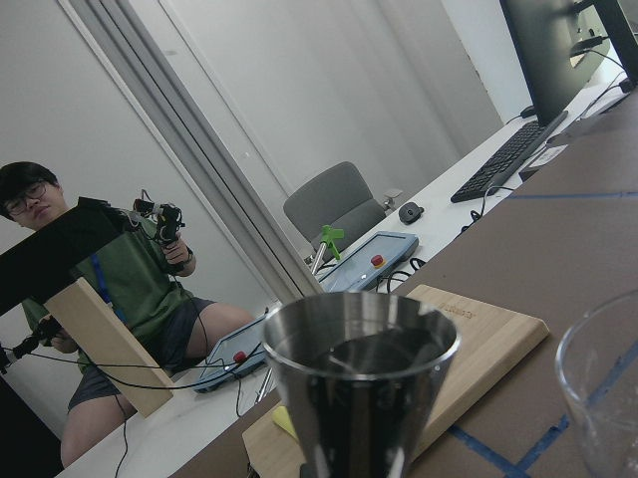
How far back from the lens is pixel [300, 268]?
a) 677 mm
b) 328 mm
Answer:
a
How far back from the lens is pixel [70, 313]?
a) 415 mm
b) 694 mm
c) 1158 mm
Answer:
c
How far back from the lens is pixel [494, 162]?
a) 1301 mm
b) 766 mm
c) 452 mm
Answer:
a
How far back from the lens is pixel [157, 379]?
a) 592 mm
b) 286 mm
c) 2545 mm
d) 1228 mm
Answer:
d
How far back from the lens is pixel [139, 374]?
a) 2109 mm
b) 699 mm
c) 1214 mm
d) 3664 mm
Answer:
c
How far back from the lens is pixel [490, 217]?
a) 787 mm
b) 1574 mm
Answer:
a
